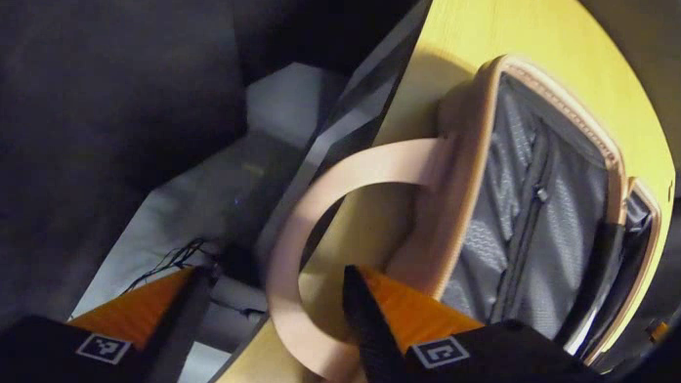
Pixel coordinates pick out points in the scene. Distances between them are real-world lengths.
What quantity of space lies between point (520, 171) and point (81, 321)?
242 mm

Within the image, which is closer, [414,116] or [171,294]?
[171,294]

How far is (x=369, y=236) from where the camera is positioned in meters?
0.199

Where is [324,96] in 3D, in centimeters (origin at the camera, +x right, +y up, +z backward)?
(-5.0, 37.8, -106.8)

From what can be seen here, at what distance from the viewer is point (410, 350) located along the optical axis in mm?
80

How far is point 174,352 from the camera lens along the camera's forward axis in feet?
0.275

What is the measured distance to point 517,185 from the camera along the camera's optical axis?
7.35 inches

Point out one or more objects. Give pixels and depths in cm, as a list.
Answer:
- suitcase (472, 170): 14.3 cm

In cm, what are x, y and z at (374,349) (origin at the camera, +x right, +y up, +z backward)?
(1.4, -6.2, -9.6)

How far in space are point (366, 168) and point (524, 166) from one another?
11.4 cm

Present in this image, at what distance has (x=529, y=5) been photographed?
30.2 centimetres

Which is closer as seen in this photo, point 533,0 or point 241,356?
point 241,356

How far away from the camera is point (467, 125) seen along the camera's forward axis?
0.159m

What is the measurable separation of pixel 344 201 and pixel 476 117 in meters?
0.095

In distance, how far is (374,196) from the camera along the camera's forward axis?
201 mm

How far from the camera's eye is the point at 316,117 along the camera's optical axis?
105.0 cm

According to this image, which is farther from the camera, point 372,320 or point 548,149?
point 548,149

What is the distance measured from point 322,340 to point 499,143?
15.9 centimetres
